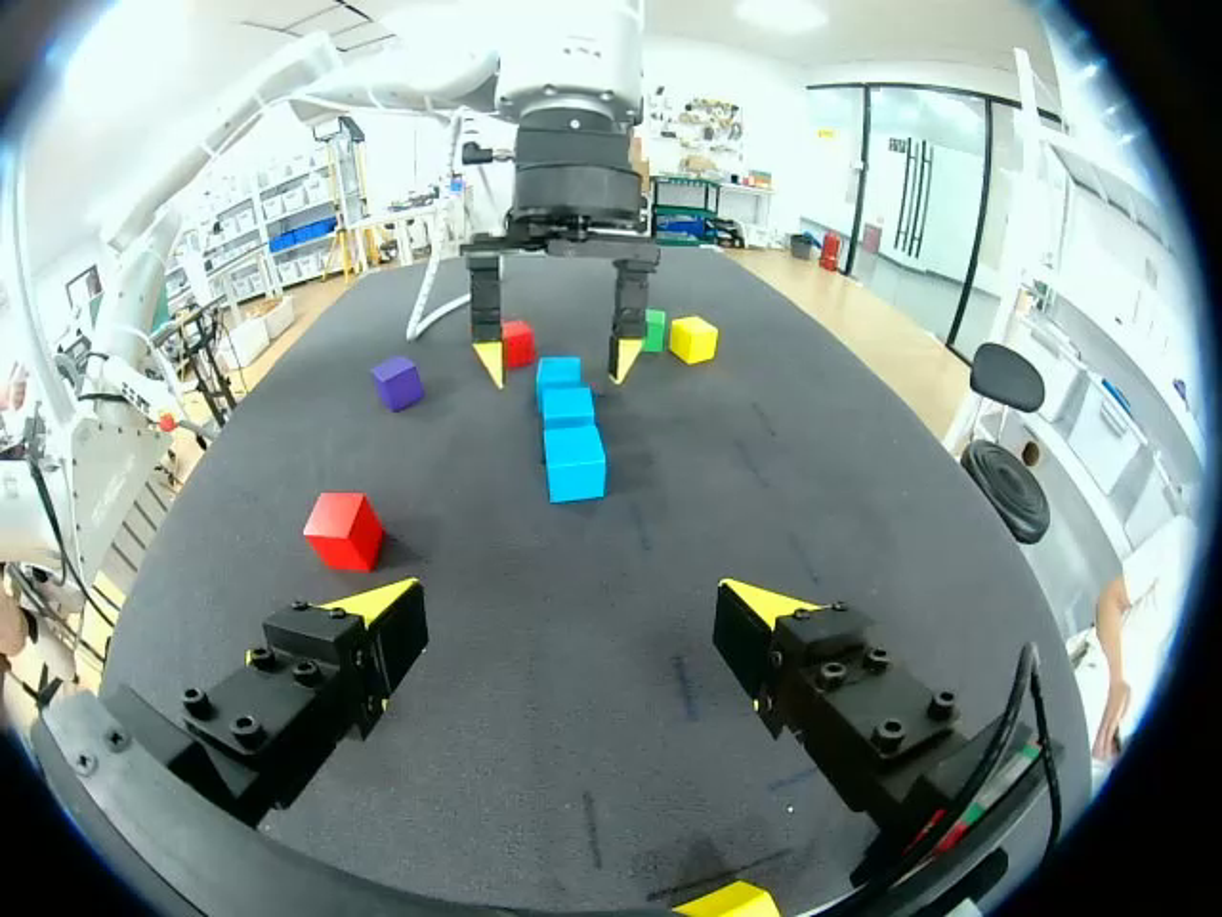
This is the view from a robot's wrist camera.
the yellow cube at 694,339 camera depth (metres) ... 0.329
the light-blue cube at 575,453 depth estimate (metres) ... 0.213
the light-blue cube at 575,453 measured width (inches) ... 1.2
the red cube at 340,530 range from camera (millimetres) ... 168
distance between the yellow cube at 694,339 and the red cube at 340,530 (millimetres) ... 297
